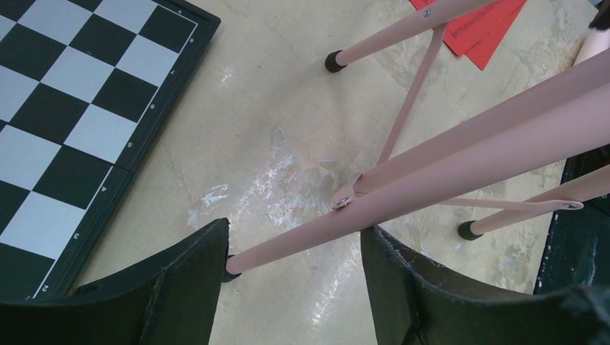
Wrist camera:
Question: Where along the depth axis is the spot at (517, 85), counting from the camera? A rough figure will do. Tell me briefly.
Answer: Somewhere near 415 mm.

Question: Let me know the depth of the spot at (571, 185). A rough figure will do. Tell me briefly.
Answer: Estimated at 192 mm.

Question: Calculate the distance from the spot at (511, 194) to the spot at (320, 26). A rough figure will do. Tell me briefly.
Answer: Approximately 297 mm.

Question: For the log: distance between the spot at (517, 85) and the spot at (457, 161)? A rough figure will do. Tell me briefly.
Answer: Looks like 407 mm.

